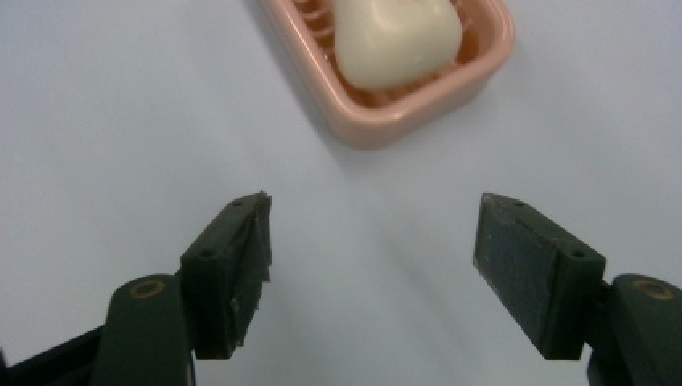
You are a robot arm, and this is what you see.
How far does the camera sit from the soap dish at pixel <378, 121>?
~145mm.
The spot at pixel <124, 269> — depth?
~168mm.
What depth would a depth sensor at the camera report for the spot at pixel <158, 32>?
~178mm.
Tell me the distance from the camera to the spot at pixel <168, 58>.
~177mm.
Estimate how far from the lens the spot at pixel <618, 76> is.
~176mm.
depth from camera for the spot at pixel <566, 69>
~176mm.
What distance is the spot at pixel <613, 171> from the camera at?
~172mm.
